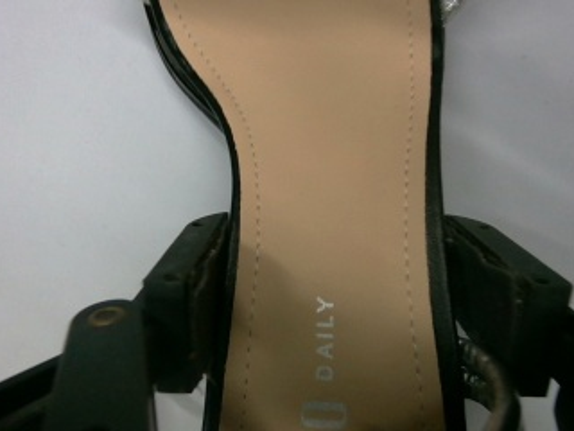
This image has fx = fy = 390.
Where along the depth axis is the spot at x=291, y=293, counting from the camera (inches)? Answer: 2.9 in.
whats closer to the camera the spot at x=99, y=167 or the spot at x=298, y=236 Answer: The spot at x=298, y=236.
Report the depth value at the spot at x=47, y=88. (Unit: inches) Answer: 5.3 in.
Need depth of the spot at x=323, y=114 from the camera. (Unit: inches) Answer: 3.3 in.
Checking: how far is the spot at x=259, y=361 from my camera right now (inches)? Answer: 2.8 in.
